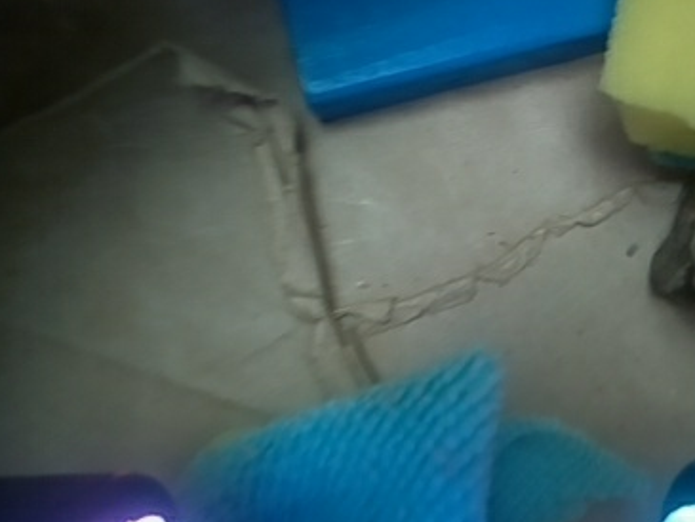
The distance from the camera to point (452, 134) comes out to 125 millimeters.
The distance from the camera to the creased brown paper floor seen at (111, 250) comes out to 127 millimeters.
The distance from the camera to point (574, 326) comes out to 120 millimeters.
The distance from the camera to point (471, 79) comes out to 117 millimeters.
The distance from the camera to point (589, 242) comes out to 120 millimeters.
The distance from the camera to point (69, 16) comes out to 120 millimeters.
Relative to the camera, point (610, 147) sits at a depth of 121 millimeters.
